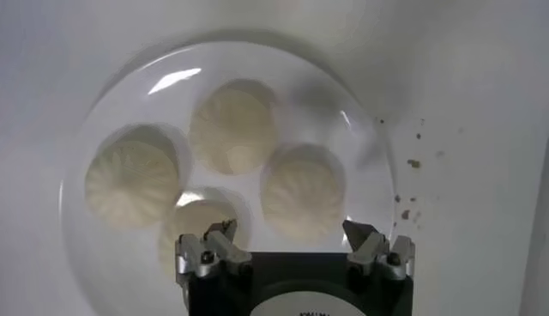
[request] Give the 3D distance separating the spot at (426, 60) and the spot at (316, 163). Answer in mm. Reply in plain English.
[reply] Roughly 161 millimeters in a straight line.
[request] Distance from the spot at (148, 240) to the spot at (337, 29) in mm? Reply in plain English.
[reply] About 285 millimeters.
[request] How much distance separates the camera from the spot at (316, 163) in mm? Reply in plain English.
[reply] It's 288 millimeters away.
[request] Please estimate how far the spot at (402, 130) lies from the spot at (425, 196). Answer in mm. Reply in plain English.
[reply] Approximately 77 millimeters.
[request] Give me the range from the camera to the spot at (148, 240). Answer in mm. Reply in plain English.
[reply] Maybe 276 millimeters.
